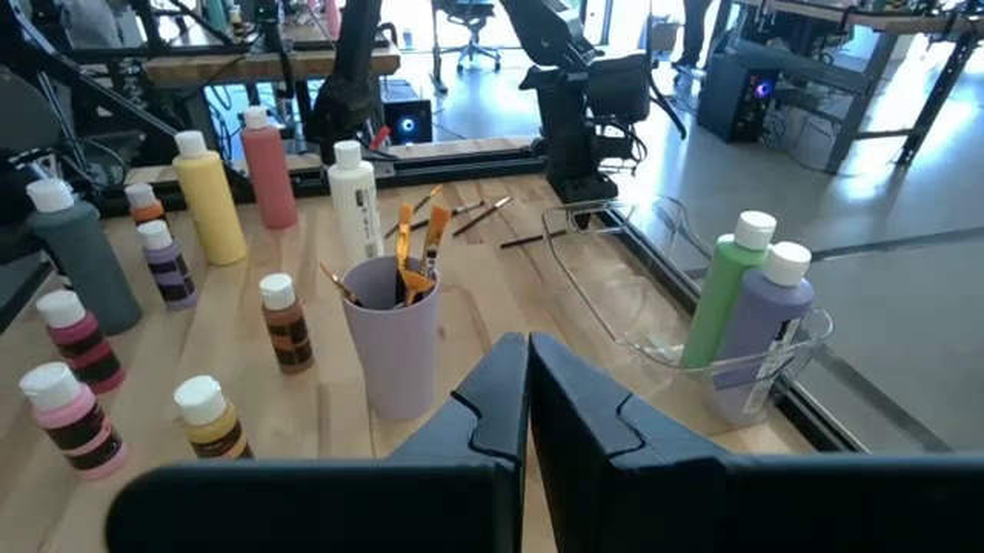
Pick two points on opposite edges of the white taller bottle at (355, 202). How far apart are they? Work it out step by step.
Physical size ≈ 4.5 cm
Edges: (334, 206), (375, 199)
Apparent size = √((375 − 334)² + (206 − 199)²) = 42 px
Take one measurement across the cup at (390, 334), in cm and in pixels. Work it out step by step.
Physical size ≈ 14.2 cm
Edges: (390, 257), (390, 418)
Apparent size = 418 − 257 = 161 px
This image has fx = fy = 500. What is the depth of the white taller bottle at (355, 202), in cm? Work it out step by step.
Depth = focal length × physical size / apparent size = 500 × 4.5 / 42 = 53.6 cm
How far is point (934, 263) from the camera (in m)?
2.13
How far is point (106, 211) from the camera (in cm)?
72.2
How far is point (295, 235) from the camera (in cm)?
69.1
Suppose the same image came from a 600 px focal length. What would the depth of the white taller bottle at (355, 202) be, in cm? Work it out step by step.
Depth = focal length × physical size / apparent size = 600 × 4.5 / 42 = 64.3 cm
